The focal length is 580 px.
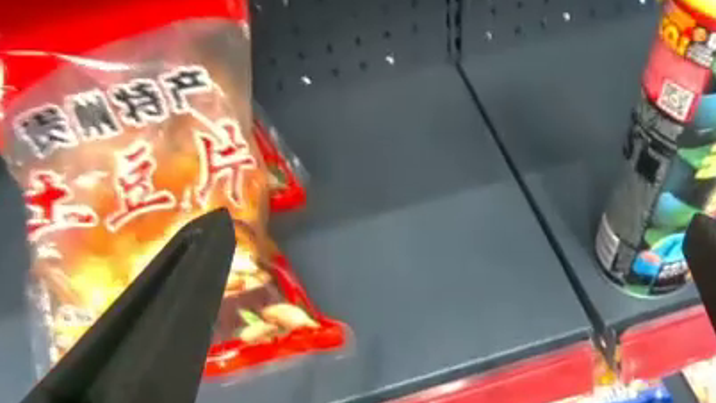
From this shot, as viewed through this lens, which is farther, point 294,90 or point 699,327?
point 294,90

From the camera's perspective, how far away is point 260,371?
1.210 ft

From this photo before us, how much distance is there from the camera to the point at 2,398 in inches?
15.26

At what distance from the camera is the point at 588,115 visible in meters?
0.47

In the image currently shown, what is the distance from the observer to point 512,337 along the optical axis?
0.35m

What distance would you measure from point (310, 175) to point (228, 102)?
0.13 meters

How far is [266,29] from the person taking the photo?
0.49 m

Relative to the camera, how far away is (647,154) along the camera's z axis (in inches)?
11.38

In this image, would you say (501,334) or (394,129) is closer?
(501,334)

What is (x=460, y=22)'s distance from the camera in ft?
1.69

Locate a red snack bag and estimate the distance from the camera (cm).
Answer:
(136, 159), 35.7 cm

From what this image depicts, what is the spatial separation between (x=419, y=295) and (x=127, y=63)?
0.727 ft

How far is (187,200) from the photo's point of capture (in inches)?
13.63

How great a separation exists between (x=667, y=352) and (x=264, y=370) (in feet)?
0.85

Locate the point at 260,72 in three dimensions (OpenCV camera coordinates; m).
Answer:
(-0.079, -0.106, 0.515)

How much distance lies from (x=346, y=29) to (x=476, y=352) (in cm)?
29.1

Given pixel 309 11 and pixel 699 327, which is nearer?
pixel 699 327

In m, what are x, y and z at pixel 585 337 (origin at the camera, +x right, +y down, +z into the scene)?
(0.143, 0.086, 0.348)
